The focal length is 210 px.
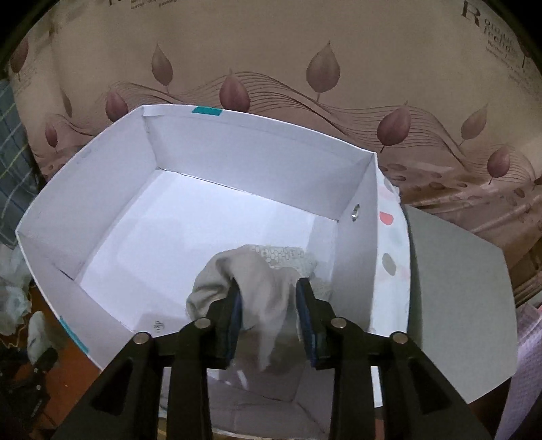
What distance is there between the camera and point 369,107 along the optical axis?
268mm

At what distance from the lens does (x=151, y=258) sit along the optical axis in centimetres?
20.8

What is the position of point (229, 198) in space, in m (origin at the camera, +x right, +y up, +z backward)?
(-0.051, 0.041, -0.263)

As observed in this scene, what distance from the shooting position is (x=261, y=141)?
0.204 meters

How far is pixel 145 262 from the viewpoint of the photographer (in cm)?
20.4

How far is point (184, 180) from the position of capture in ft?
0.900

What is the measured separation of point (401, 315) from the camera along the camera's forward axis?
0.209 m

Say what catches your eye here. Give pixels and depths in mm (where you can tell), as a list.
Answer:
- white shoe box (254, 152): 217 mm
- beige underwear (257, 281)

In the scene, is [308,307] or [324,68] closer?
[308,307]

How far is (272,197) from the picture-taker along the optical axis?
0.261 metres

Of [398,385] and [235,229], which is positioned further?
[235,229]

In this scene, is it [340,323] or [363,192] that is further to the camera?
[363,192]

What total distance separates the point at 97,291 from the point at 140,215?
0.115 m

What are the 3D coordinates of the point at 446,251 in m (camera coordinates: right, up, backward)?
(0.340, -0.041, -0.294)

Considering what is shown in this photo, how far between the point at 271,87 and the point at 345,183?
21.8cm

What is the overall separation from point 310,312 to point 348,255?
3.98 inches

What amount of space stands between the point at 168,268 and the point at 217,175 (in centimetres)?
13.3

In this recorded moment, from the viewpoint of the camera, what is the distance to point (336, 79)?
246 mm
